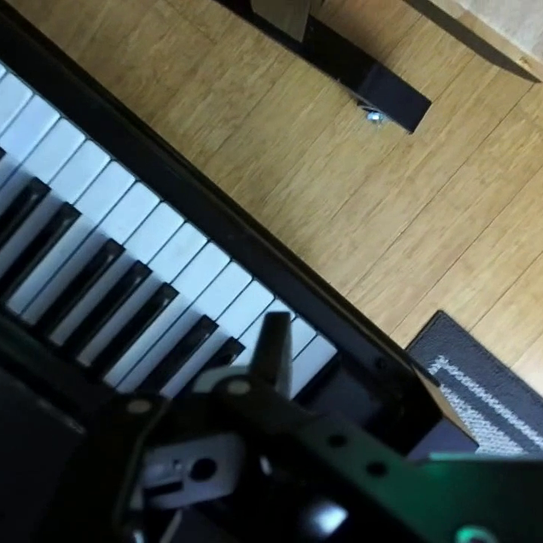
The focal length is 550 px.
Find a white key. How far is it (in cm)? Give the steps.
Position in the image: (99, 198)
Edge pixels: (8, 308), (124, 168)
Size in the image = √((124 - 8)² + (308 - 168)²) = 182 px
True size ≈ 14.5 cm
Depth = focal length × true size / size in the image = 550 × 14.5 / 182 = 43.8 cm
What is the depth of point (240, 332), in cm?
45.4
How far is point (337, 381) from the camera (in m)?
0.459
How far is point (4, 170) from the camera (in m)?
0.418
